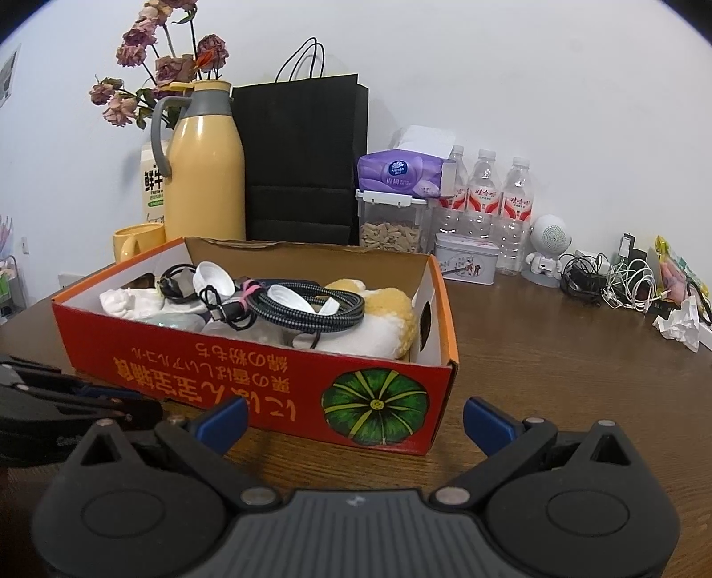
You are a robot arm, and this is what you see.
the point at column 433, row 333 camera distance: 22.9 cm
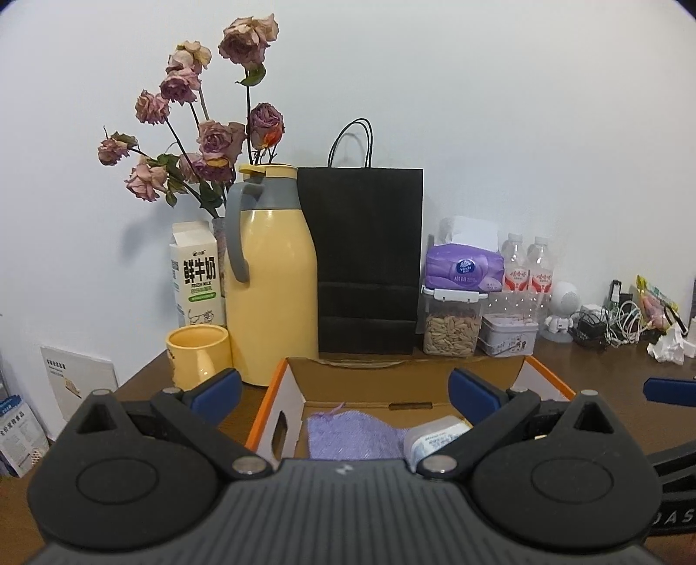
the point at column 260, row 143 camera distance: 41.0 cm
